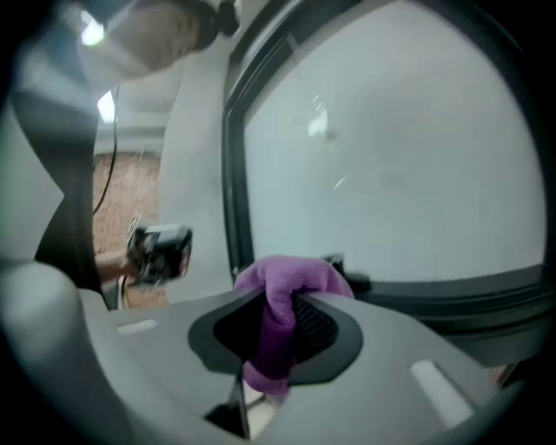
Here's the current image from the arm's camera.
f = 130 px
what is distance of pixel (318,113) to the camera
About 28.4 cm from the camera.
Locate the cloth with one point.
(285,300)
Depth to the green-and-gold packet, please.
I don't see the green-and-gold packet anywhere in the frame.
